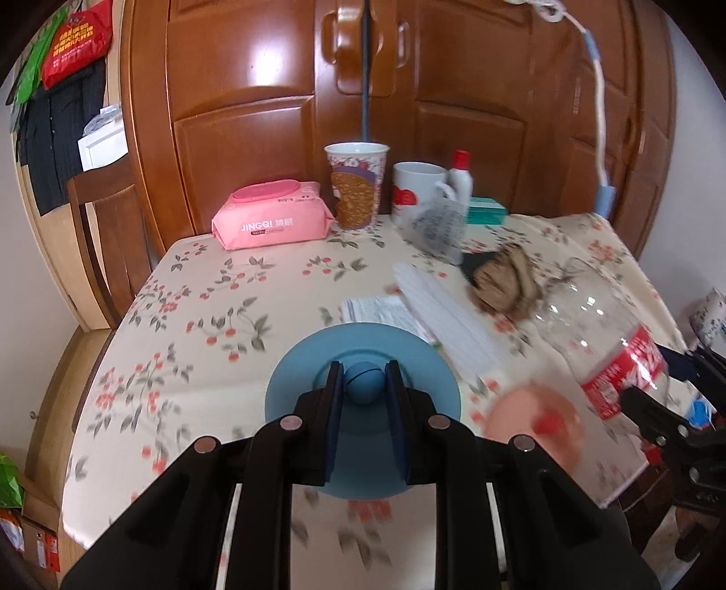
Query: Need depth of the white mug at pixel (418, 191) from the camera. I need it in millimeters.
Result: 372 millimeters
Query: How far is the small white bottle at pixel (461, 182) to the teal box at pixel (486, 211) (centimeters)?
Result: 8.6 centimeters
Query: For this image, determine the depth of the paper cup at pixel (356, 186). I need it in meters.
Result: 0.353 meters
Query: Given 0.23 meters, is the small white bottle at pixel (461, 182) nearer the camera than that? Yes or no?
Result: No
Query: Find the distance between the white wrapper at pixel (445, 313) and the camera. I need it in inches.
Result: 9.1 inches
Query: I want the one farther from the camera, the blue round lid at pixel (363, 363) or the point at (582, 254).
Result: The point at (582, 254)
